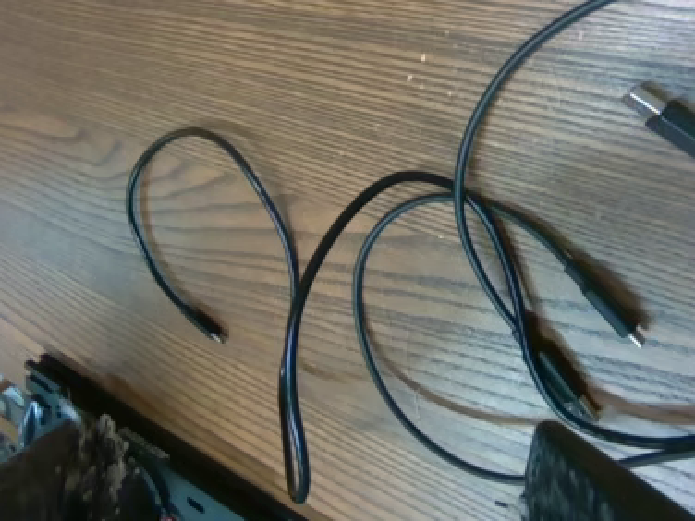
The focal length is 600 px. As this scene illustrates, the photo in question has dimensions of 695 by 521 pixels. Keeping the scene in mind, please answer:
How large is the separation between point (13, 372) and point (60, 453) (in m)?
0.545

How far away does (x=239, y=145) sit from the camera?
32.8cm

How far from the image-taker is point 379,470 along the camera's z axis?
1.111 feet

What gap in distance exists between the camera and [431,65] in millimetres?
258

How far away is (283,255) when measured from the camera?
0.333m

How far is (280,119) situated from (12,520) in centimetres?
26.5

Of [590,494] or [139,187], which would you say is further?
[139,187]

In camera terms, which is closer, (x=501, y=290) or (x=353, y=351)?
(x=501, y=290)

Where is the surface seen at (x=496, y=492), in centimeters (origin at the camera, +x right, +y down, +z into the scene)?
(7.3, 11.4, 30.2)

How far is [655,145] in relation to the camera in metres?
0.223

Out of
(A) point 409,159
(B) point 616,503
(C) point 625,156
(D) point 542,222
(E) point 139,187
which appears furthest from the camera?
(E) point 139,187

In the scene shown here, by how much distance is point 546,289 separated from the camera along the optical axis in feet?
0.853

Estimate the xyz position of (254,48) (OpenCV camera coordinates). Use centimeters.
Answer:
(-4.8, -11.0, 30.4)

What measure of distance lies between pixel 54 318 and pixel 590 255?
41.1 cm

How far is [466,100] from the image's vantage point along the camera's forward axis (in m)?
0.255

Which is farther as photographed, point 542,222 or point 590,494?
point 542,222

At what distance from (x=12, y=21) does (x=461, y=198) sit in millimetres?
354

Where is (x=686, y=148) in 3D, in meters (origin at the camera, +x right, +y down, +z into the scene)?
(0.118, -0.039, 0.210)

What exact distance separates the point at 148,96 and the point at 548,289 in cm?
25.2

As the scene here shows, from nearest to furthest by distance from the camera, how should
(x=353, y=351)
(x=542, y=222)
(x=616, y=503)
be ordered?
(x=616, y=503) → (x=542, y=222) → (x=353, y=351)

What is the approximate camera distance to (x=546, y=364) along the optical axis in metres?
0.264

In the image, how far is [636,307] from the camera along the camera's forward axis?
243 mm

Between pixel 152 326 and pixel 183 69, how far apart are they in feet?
0.584
